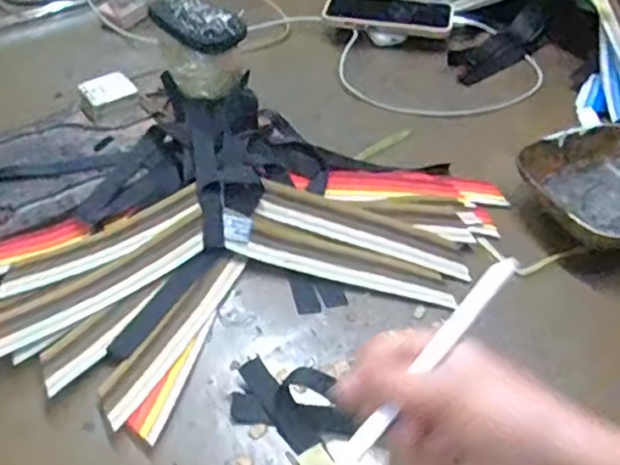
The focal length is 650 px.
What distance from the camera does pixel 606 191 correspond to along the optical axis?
1.880 ft

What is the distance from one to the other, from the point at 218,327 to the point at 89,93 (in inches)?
11.57

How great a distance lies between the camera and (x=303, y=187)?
54.9 cm

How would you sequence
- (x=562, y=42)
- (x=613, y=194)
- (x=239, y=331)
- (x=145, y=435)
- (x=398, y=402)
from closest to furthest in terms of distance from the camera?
1. (x=398, y=402)
2. (x=145, y=435)
3. (x=239, y=331)
4. (x=613, y=194)
5. (x=562, y=42)

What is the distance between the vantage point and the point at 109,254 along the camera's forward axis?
50.8 centimetres

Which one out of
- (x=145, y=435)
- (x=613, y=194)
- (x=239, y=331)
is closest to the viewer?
(x=145, y=435)

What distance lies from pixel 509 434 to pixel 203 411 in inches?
8.24

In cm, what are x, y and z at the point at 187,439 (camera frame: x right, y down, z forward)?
(-7.7, 13.0, 40.9)

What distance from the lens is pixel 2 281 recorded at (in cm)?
48.1

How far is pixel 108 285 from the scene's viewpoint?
0.49 m

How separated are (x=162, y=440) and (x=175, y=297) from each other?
0.375 ft

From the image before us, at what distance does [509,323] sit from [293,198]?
0.634 ft

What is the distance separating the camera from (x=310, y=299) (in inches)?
19.58

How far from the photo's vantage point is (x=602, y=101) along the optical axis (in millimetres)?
669

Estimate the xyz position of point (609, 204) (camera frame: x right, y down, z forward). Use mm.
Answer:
(255, -24, 567)

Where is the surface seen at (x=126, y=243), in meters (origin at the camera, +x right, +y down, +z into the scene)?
(-0.146, 0.009, 0.516)

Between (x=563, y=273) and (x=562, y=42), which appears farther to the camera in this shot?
(x=562, y=42)

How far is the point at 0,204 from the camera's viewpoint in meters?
0.53

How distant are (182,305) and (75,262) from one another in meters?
0.10

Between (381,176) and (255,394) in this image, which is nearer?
(255,394)

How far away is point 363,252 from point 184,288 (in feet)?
0.47

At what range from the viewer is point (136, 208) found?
0.54 meters
